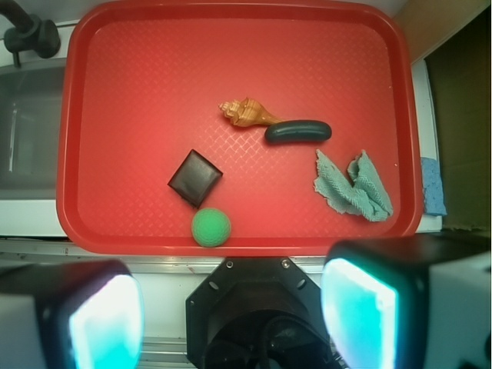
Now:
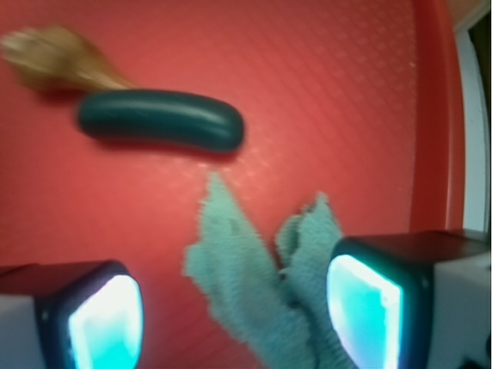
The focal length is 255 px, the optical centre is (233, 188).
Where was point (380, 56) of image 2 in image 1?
[375, 86]
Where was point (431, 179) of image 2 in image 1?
[404, 137]
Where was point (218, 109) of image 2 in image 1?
[322, 125]
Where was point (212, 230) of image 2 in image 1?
[325, 170]
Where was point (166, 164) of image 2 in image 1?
[298, 149]
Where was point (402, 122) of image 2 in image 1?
[388, 114]
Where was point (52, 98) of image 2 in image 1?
[244, 129]
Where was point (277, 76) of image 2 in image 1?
[334, 104]
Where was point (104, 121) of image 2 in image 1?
[280, 136]
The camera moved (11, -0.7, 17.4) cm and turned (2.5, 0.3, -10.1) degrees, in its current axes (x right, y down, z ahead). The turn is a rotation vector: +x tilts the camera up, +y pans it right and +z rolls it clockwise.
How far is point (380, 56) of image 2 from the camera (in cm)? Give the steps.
Match in image 1: (375, 86)
Lens distortion: too large to triangulate
Depth by eye ≈ 13.3 cm
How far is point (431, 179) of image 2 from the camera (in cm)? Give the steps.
Match in image 1: (404, 137)
Lens distortion: too large to triangulate
Depth by eye ≈ 12.1 cm
